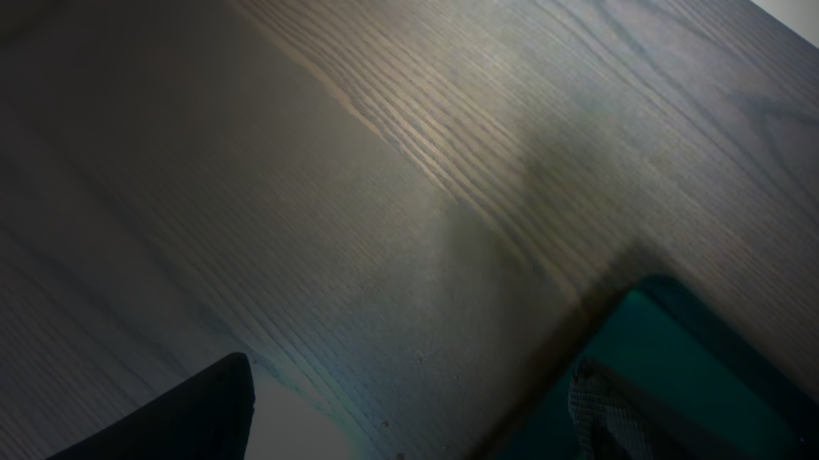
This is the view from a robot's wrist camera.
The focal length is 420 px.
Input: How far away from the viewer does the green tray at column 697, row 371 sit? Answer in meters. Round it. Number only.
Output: 0.31
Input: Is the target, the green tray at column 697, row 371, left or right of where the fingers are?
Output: right
